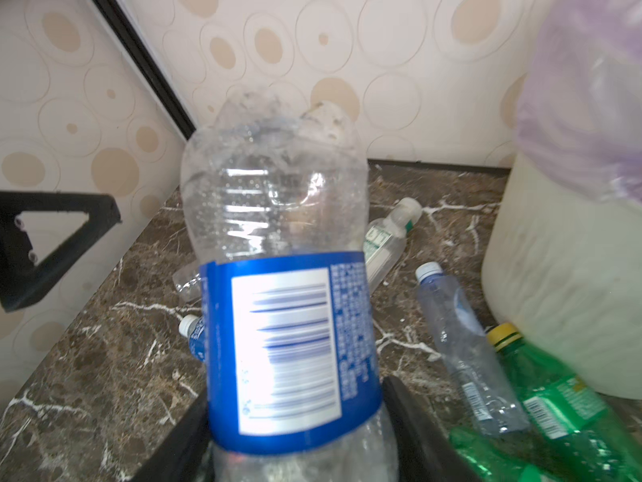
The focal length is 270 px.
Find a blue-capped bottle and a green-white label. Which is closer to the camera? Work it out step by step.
Blue-capped bottle: at (312, 384), depth ≈ 6.1 cm
Green-white label: at (566, 405), depth ≈ 24.3 cm
Comparison: 6.1 < 24.3
Answer: blue-capped bottle
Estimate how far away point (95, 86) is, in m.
0.565
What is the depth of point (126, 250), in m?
0.674
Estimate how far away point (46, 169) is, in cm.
51.7
